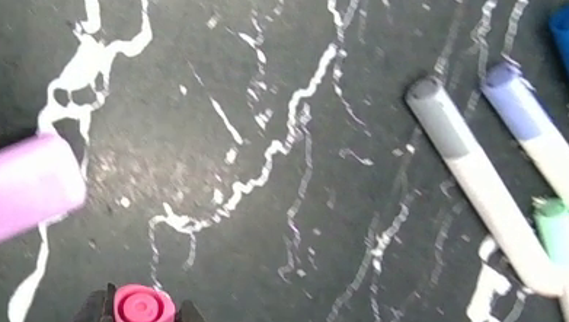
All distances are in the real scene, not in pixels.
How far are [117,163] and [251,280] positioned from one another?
0.069 meters

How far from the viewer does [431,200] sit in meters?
0.254

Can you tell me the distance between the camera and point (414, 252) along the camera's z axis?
259mm

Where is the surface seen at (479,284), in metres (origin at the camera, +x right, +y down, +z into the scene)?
(0.080, 0.053, 0.282)

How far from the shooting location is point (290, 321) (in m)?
0.242

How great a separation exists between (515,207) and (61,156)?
0.179 meters

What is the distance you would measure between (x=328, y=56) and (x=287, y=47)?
15 millimetres

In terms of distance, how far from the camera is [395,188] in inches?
9.61

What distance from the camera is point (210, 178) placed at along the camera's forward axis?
0.207 metres

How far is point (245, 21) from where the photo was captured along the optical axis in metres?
0.197

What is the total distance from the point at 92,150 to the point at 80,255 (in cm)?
3.5

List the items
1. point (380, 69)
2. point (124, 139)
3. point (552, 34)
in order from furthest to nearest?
point (552, 34), point (380, 69), point (124, 139)

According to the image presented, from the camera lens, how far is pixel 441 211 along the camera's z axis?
25.8cm

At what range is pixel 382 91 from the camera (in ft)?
0.747

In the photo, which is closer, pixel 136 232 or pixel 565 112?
pixel 136 232

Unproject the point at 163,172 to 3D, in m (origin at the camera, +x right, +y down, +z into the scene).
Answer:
(-0.038, 0.004, 0.199)

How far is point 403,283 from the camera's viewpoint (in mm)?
262

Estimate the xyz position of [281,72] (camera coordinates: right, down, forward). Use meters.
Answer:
(-0.002, -0.028, 0.207)

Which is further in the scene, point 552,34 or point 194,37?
point 552,34

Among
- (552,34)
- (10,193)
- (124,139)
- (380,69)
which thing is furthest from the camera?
(552,34)

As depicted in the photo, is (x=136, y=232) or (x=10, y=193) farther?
(x=136, y=232)

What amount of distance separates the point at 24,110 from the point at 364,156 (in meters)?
0.119

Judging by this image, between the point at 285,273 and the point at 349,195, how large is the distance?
36 millimetres
